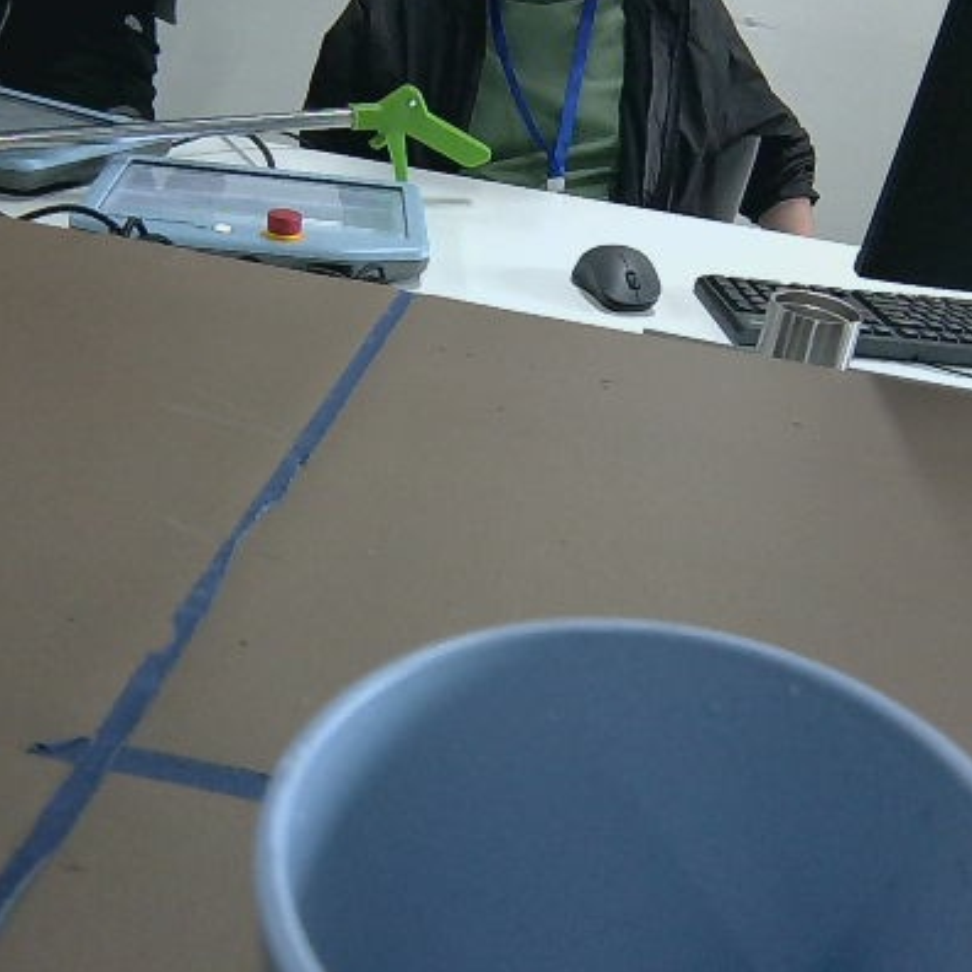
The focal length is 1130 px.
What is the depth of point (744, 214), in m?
1.571
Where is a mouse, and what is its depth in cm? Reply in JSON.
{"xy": [612, 273], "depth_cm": 101.9}
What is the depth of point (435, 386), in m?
0.558
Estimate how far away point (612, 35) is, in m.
1.396
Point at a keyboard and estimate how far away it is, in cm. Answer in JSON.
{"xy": [906, 327], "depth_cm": 101.9}
